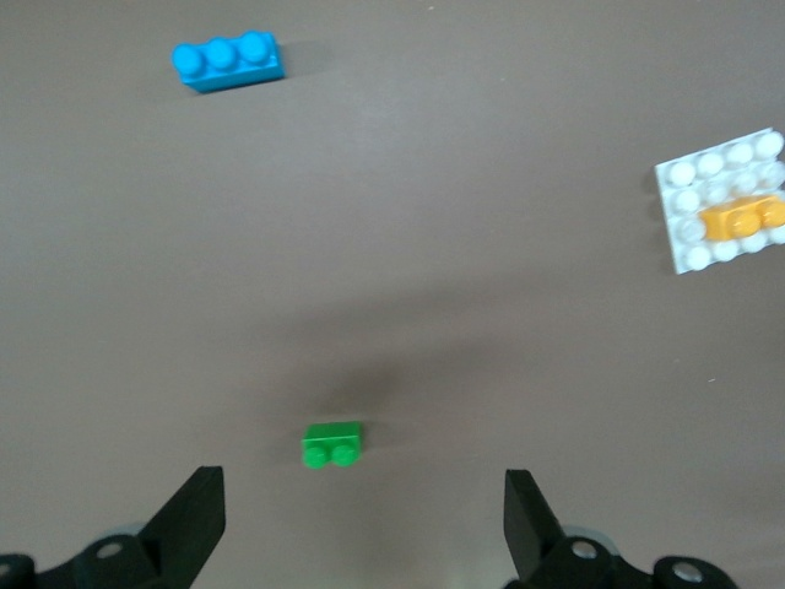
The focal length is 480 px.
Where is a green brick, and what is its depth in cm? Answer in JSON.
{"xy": [334, 443], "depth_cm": 53.5}
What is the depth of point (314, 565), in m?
0.612
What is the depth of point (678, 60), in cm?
50.1
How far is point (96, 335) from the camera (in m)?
0.540
